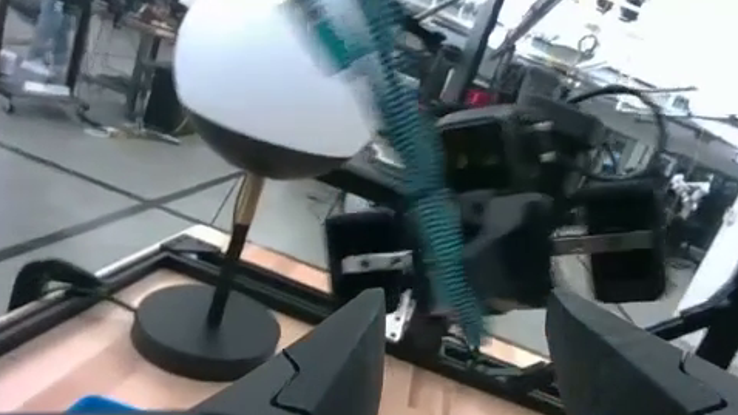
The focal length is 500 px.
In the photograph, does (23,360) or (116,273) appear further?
(116,273)

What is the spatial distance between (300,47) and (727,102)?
13.424ft

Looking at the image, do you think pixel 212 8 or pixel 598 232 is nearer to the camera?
pixel 598 232

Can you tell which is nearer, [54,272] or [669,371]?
[669,371]

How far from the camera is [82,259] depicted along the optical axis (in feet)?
7.069

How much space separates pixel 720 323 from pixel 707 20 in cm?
367.2

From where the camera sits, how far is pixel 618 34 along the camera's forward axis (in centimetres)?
364.3

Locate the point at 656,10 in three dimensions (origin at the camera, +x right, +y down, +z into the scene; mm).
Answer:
(2104, -1450, 3472)

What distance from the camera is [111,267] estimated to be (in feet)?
2.034

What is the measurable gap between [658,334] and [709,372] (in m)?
0.662

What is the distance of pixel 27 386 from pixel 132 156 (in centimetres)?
333.5

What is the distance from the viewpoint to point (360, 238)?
30.0cm

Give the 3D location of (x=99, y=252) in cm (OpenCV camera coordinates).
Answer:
(-114.2, 19.4, 225.2)

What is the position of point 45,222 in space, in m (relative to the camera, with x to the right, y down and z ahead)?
(-1.406, 0.070, 2.334)

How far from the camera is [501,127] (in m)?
0.264

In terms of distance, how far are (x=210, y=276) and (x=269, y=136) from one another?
305 mm

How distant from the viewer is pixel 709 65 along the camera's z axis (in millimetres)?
3421

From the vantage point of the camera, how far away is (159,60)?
12.881 feet

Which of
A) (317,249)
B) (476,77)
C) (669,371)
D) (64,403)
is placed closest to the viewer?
(669,371)

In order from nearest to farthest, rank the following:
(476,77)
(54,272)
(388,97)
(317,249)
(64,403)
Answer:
1. (388,97)
2. (64,403)
3. (54,272)
4. (476,77)
5. (317,249)

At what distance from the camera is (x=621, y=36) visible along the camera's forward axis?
3634 mm

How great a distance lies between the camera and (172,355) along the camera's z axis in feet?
1.635

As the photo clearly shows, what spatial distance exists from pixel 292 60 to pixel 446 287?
1.056ft
